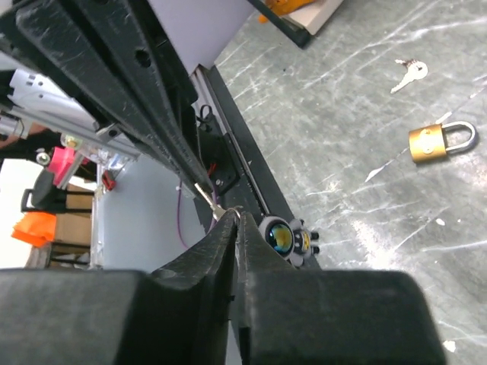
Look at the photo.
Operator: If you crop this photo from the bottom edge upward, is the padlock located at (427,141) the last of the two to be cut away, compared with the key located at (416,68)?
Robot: no
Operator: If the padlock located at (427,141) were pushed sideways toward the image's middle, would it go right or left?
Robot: left
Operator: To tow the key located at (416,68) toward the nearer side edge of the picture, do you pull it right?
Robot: yes
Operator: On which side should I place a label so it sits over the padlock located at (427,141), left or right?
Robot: right
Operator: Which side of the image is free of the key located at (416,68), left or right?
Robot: left
